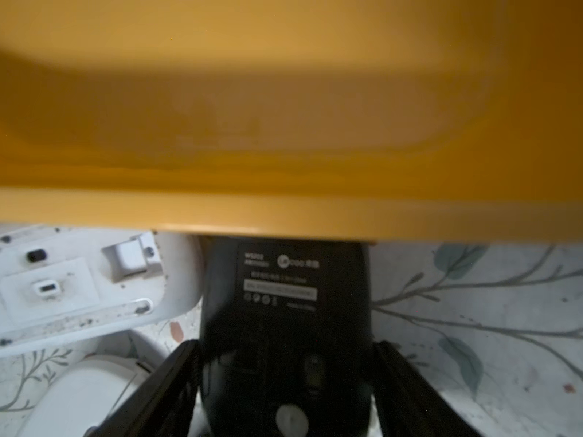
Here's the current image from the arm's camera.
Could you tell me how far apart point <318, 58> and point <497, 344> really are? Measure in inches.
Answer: 5.0 inches.
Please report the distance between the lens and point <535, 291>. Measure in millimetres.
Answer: 98 millimetres.
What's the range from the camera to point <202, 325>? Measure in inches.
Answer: 3.3 inches.
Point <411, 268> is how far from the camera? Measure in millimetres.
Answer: 101 millimetres.
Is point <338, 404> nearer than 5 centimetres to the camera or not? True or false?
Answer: False.
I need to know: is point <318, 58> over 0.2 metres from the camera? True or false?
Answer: False.
